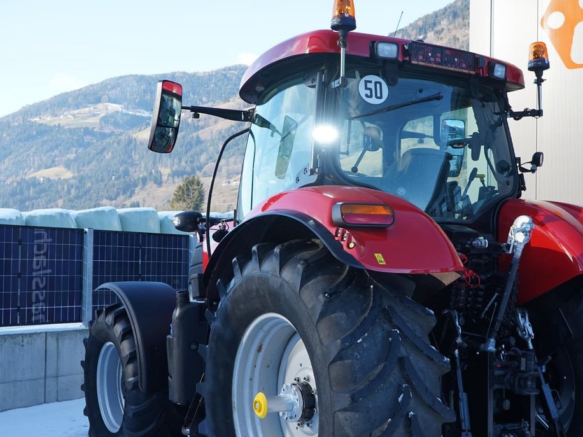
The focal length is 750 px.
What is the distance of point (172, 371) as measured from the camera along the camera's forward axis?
431cm

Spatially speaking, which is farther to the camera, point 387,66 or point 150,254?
point 150,254

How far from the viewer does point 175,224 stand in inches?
181

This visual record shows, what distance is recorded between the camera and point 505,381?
3181 millimetres

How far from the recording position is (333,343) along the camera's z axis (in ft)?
8.86

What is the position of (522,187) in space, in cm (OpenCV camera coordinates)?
(131, -17, 419)

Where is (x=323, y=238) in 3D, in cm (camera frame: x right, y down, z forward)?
(12, 8, 283)

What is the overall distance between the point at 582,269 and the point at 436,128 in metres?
1.02

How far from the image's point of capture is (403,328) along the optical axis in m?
2.76

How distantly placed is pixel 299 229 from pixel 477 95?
54.5 inches

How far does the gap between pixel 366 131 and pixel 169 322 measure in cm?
207

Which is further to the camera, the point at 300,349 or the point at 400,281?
the point at 300,349

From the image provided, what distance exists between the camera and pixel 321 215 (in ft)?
9.66

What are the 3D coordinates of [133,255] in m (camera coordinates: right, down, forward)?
(-1.96, 0.46, 9.34)

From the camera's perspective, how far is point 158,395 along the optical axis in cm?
482

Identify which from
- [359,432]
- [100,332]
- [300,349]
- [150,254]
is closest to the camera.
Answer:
[359,432]

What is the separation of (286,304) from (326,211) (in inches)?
15.9

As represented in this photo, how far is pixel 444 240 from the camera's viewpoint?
114 inches

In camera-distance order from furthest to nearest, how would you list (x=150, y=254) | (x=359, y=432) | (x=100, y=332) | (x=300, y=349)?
(x=150, y=254), (x=100, y=332), (x=300, y=349), (x=359, y=432)

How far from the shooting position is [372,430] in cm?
263

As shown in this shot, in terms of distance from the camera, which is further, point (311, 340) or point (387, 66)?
point (387, 66)

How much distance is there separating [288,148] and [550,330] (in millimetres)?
1602

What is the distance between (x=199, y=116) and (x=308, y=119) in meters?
0.81
